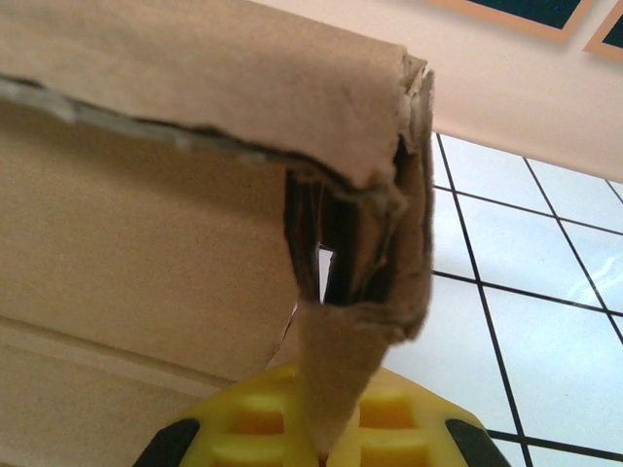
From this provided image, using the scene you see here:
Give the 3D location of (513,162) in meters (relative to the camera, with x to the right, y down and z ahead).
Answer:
(0.208, -0.077, 0.393)

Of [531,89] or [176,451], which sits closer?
[176,451]

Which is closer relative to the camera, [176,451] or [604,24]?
[176,451]

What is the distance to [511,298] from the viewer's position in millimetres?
258

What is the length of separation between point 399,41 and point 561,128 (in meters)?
0.210

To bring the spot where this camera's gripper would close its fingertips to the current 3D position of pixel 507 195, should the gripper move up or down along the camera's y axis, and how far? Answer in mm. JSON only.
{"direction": "up", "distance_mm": 73}

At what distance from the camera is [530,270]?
28.3 cm

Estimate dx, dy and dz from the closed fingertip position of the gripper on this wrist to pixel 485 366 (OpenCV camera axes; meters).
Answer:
(0.096, 0.038, 0.122)

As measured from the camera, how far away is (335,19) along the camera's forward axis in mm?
367

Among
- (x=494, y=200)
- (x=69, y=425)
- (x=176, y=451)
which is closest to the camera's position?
(x=176, y=451)

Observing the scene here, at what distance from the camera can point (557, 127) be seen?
1.389 ft

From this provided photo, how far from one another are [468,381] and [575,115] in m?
0.358

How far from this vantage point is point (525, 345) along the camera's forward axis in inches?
9.14

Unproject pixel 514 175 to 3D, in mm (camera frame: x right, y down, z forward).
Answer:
(200, -61, 376)

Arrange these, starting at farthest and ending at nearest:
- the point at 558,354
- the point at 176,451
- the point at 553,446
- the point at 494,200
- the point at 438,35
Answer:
the point at 438,35 → the point at 494,200 → the point at 558,354 → the point at 553,446 → the point at 176,451

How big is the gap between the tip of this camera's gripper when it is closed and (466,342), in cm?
16.0

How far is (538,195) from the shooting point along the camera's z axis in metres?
0.362

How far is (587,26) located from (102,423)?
0.481 metres

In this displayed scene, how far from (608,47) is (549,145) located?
0.343ft

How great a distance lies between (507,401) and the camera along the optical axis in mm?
203

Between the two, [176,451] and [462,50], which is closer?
[176,451]

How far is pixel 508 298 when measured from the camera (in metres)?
0.257

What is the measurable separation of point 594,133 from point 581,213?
0.132 m

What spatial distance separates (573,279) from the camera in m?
0.287

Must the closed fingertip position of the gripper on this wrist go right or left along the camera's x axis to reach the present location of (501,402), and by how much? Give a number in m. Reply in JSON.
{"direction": "right", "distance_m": 0.099}

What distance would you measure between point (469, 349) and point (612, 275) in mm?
172

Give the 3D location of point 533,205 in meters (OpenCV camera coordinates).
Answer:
(0.202, -0.029, 0.346)
